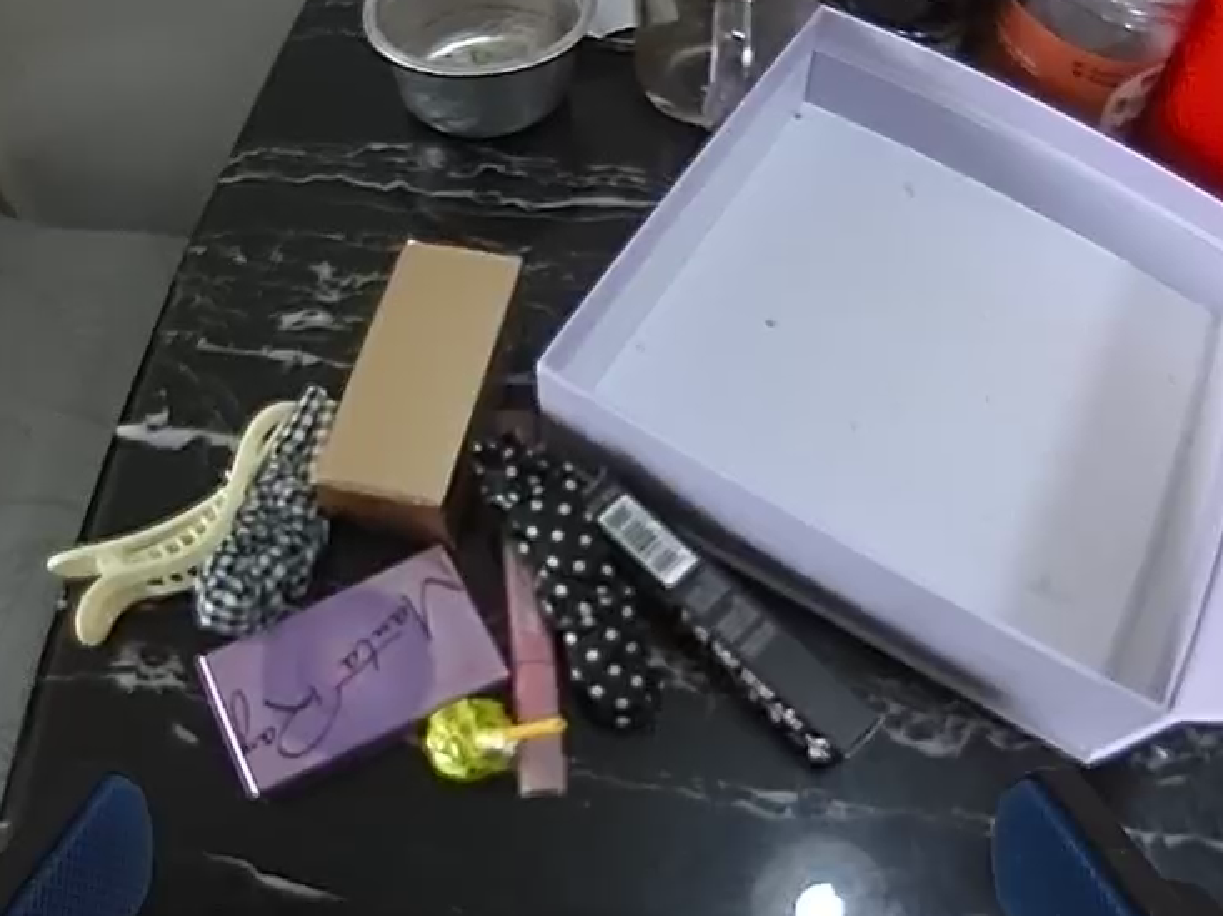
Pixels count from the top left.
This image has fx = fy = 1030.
If the robot picked up the steel bowl at pixel (479, 27) and set it down at the lavender box at pixel (330, 682), would the object move farther from the camera or closer to the camera?
=> closer
With respect to the picture, does the steel bowl at pixel (479, 27) head down or up to reach the lavender box at pixel (330, 682)?
=> down
Which way does the lavender box at pixel (330, 682) need to move, left or right, to be horizontally centred in the photo?
=> right
